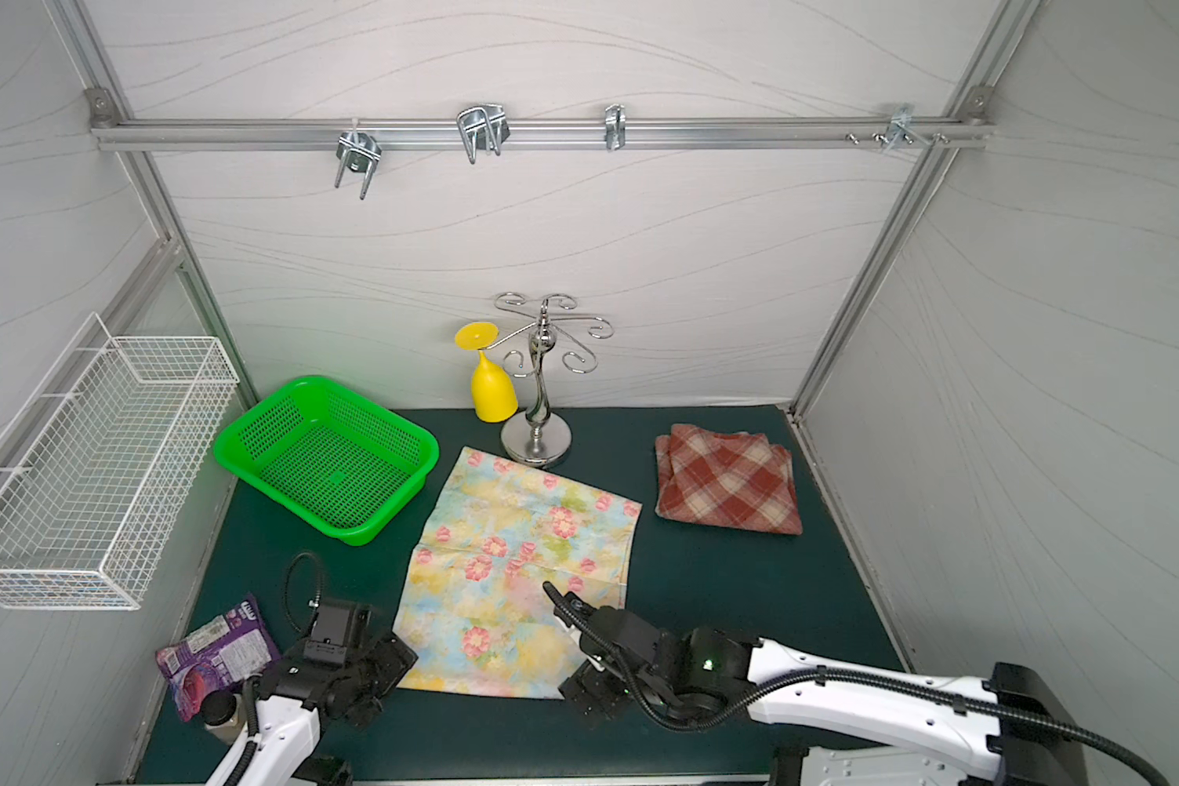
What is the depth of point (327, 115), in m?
0.819
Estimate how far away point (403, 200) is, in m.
0.898
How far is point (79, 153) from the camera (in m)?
0.771
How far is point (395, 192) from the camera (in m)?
0.905
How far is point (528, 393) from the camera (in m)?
1.076
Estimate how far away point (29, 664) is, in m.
0.670
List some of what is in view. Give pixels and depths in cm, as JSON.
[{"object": "red plaid skirt", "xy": [734, 480], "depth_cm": 108.9}, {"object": "metal bracket", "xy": [900, 125], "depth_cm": 78.5}, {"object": "aluminium crossbar rail", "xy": [106, 131], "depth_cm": 78.0}, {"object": "yellow plastic goblet", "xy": [494, 391], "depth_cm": 103.8}, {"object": "metal hook clamp", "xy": [614, 136], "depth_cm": 80.1}, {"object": "white wire basket", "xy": [74, 503], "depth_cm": 69.4}]
